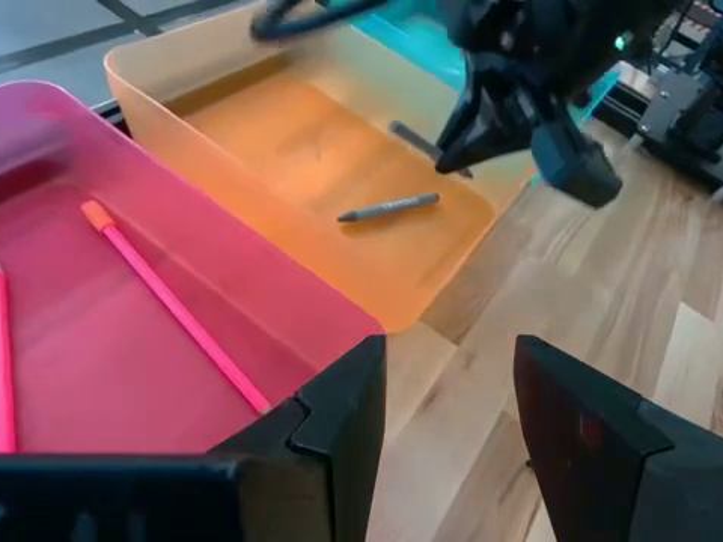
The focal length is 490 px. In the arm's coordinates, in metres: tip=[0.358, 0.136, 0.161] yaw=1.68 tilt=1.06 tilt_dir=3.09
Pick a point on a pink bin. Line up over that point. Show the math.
Pink bin: at (125, 390)
Going straight down, the gripper lands at: (341, 530)
Gap right in the image ~ -0.118 m
Gap up in the image ~ 0.057 m
Image right, in the arm's axes = (cos(yaw), sin(yaw)) = (cos(1.68), sin(1.68)) = (-0.109, 0.994)
Image up, in the arm's axes = (-sin(yaw), cos(yaw)) = (-0.994, -0.109)
Move = gap right * image right + gap up * image up = -0.118 * (-0.109, 0.994) + 0.057 * (-0.994, -0.109) = (-0.044, -0.124) m
New position = tip + move = (0.358, 0.136) + (-0.044, -0.124) = (0.314, 0.012) m
Distance to move = sqrt((-0.044)**2 + (-0.124)**2) = 0.132 m
Lined up before moving (within 0.02 m)? 0.132 >= 0.02, so no
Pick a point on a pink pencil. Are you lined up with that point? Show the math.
Pink pencil: at (98, 217)
Going straight down, the gripper lands at: (341, 530)
Gap right in the image ~ -0.167 m
Gap up in the image ~ 0.159 m
Image right, in the arm's axes = (cos(yaw), sin(yaw)) = (cos(1.68), sin(1.68)) = (-0.109, 0.994)
Image up, in the arm's axes = (-sin(yaw), cos(yaw)) = (-0.994, -0.109)
Move = gap right * image right + gap up * image up = -0.167 * (-0.109, 0.994) + 0.159 * (-0.994, -0.109) = (-0.140, -0.183) m
New position = tip + move = (0.358, 0.136) + (-0.140, -0.183) = (0.218, -0.047) m
Distance to move = sqrt((-0.140)**2 + (-0.183)**2) = 0.230 m
Lined up (within 0.02 m)? 0.230 >= 0.02, so no
